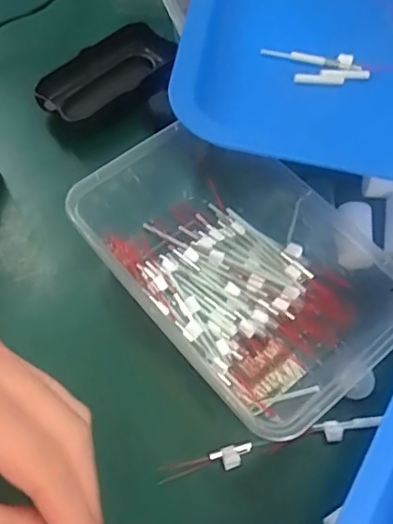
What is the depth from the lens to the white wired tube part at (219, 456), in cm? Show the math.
Edge pixels: (160, 480), (252, 450)
Real size parallel to the image plane ≈ 5.1 cm
Apparent size = √((252 - 160)² + (480 - 450)²) = 97 px
Focal length ≈ 560 px
Depth = focal length × real size / apparent size = 560 × 5.1 / 97 = 29.4 cm
